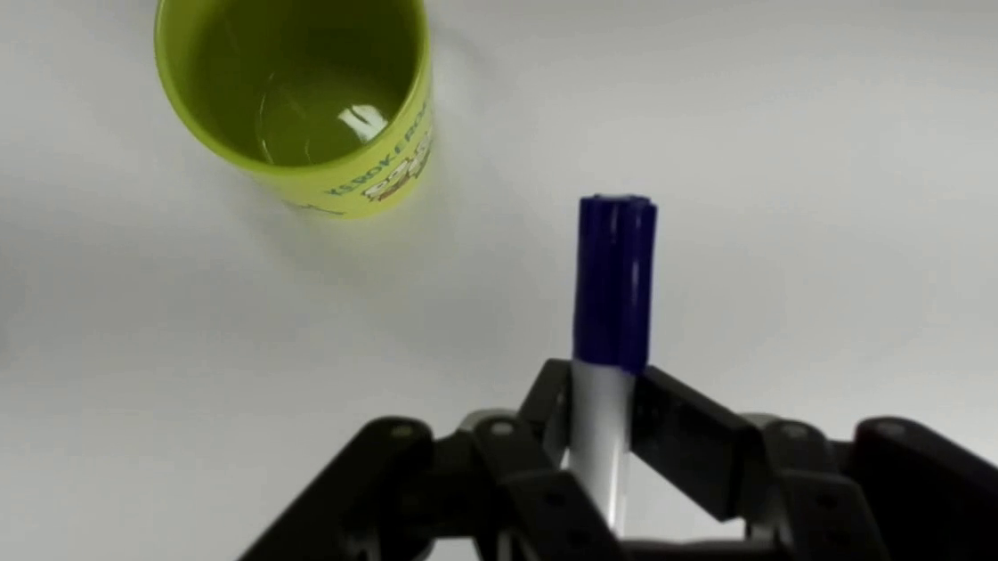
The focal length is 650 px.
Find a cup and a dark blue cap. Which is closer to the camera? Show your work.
Cup: pixel (292, 74), depth ~ 29.0 cm
Dark blue cap: pixel (617, 216), depth ~ 15.1 cm
Compare the depths: 15.1 < 29.0
Answer: dark blue cap
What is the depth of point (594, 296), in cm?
15.5
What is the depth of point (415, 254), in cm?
30.1
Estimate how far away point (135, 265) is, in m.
0.30
